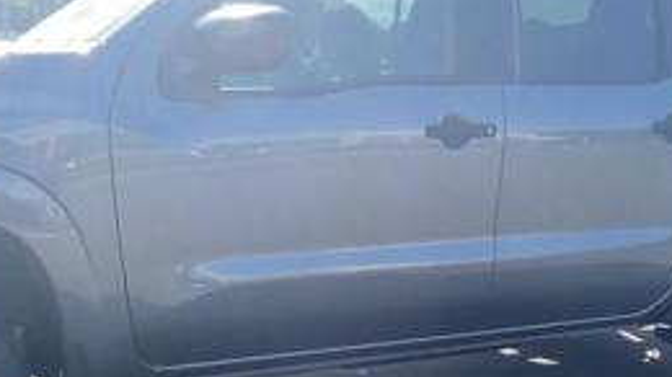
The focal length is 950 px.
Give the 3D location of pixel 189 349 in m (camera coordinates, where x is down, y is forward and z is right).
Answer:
(0.52, 2.96, -0.47)

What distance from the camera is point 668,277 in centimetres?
394

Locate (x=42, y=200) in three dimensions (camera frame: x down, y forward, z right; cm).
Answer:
(3, 260, -83)

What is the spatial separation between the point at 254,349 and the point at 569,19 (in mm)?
1806

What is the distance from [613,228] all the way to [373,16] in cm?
121

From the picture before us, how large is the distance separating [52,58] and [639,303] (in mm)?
2508

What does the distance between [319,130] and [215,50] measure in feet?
1.53

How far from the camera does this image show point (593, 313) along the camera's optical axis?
151 inches

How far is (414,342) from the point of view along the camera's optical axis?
3410 millimetres

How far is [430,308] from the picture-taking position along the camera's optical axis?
336 centimetres

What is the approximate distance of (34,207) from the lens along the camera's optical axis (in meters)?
2.59

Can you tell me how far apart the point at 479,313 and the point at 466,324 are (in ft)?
0.19

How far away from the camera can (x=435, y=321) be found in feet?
11.2

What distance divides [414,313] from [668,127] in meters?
1.26

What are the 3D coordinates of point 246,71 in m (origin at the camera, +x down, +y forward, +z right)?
(-0.34, 2.75, -0.26)

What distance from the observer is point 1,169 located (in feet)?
8.37

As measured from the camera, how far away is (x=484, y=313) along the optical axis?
3519 mm

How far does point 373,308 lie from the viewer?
3.23 meters
